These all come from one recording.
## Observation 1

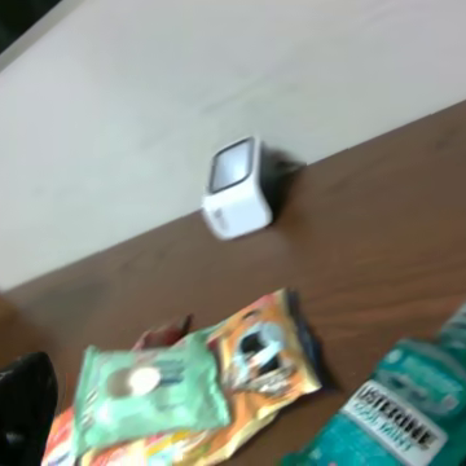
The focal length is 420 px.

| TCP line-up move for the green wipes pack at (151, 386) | 80 mm to the left; 155 mm down. |
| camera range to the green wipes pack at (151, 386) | 301 mm. |
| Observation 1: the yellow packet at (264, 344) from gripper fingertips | 225 mm. |
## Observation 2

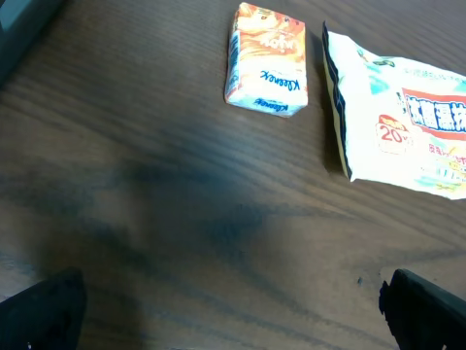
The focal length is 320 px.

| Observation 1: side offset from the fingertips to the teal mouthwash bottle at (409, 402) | 79 mm to the right. |
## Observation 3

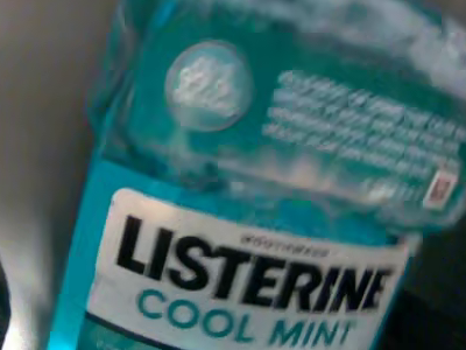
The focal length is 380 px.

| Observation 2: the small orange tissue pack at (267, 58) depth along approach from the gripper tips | 151 mm. |
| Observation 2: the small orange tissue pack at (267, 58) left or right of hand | Right. |
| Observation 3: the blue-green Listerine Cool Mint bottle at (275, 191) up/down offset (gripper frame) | 43 mm up. |
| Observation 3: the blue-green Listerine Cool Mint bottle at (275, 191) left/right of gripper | Right. |
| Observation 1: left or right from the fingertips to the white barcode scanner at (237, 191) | Left. |
